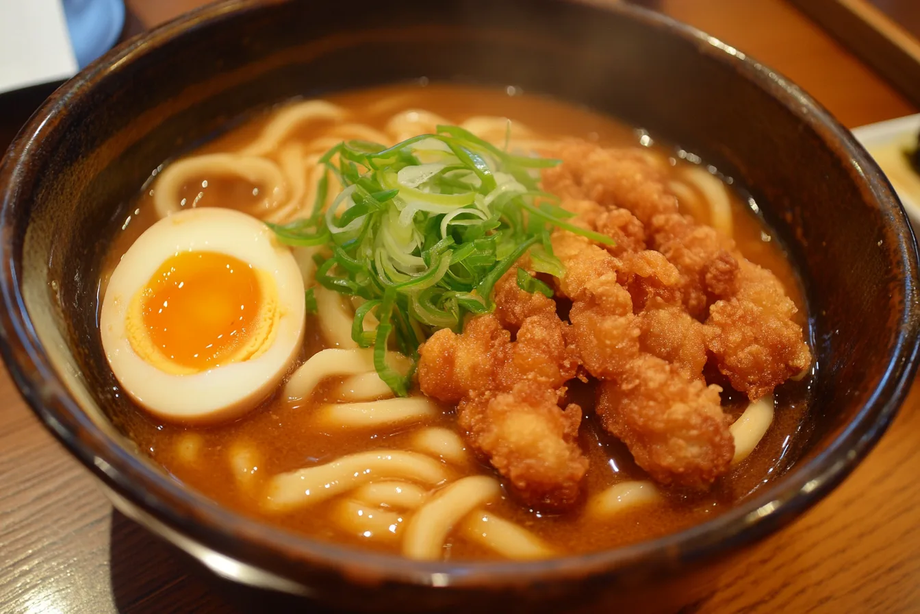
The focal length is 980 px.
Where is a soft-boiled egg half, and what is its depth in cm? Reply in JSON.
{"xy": [202, 316], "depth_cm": 23.0}
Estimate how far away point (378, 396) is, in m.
0.23
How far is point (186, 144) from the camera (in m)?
0.28
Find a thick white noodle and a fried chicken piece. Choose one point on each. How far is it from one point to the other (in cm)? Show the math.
Thick white noodle: at (350, 476), depth ~ 21.3 cm
Fried chicken piece: at (645, 364), depth ~ 20.8 cm
Gap in the image plane ~ 6.8 cm
Depth gap = 21.3 - 20.8 = 0.5 cm
Distance = sqrt(gap in the image plane**2 + depth gap**2) = sqrt(6.8**2 + 0.5**2) = 6.8 cm
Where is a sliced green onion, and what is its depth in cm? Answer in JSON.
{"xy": [426, 234], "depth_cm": 23.3}
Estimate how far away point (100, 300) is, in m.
0.24
